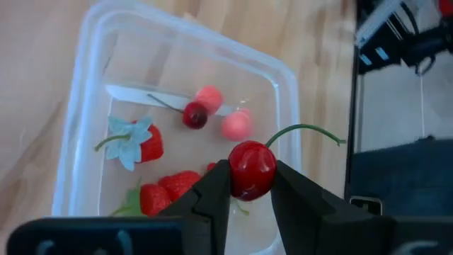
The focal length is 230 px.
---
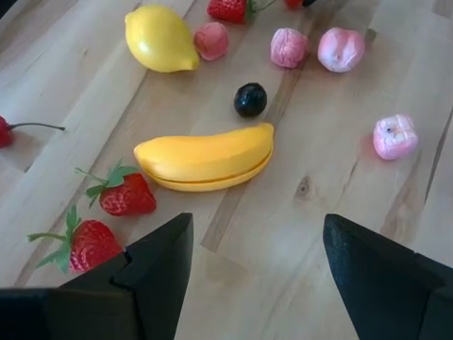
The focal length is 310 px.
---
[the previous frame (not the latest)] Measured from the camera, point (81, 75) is 0.115 m away.
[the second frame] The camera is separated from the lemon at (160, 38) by 0.209 m.
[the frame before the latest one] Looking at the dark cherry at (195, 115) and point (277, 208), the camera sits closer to point (277, 208).
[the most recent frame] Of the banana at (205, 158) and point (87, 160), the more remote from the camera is point (87, 160).
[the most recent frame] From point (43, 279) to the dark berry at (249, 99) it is 0.181 m.
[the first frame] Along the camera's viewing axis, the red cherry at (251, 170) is 0.096 m out.
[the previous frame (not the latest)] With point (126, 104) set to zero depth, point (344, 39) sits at 0.235 m.
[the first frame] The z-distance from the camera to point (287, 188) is 0.079 m.
